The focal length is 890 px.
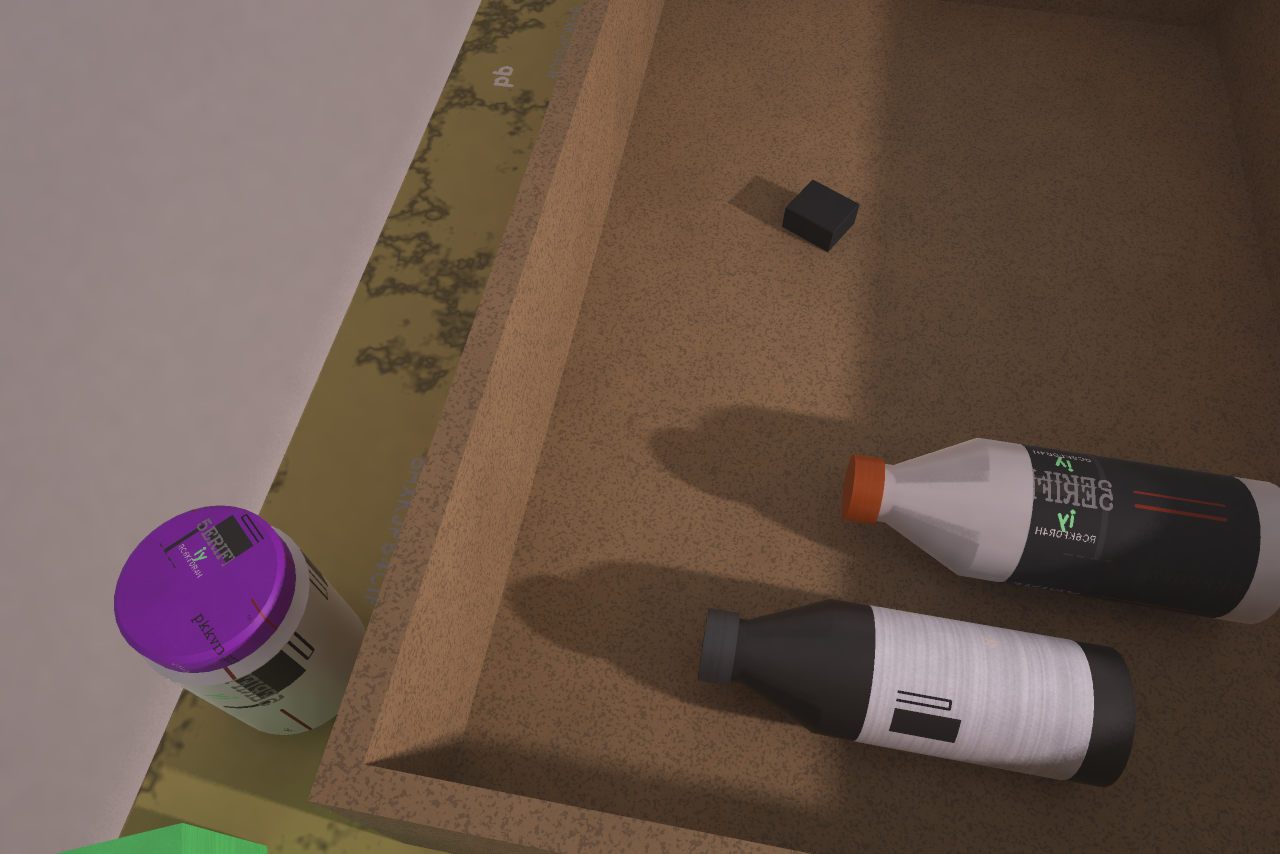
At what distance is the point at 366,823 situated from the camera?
295 mm

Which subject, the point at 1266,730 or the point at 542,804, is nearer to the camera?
the point at 542,804

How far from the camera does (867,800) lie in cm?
36.5

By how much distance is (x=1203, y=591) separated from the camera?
1.195 feet

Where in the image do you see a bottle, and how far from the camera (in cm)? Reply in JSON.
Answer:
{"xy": [1083, 525], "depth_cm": 36.3}

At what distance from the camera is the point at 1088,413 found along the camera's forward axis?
0.46 m

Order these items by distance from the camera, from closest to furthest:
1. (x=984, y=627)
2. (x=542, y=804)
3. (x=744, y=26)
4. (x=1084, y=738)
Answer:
1. (x=542, y=804)
2. (x=1084, y=738)
3. (x=984, y=627)
4. (x=744, y=26)

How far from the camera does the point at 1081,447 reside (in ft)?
1.47

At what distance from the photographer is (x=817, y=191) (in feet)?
1.69

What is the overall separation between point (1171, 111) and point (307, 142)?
4.381 feet

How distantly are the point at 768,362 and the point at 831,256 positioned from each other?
84mm

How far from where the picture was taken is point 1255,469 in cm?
44.1

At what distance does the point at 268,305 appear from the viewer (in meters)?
1.34

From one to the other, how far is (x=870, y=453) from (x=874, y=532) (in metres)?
0.04

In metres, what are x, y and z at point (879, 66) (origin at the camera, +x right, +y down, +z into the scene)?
(0.159, -0.240, 0.594)

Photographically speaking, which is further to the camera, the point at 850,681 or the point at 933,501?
the point at 933,501

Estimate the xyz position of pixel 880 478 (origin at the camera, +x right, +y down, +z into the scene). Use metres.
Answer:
(0.105, 0.022, 0.388)

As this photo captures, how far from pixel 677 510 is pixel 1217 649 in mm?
247
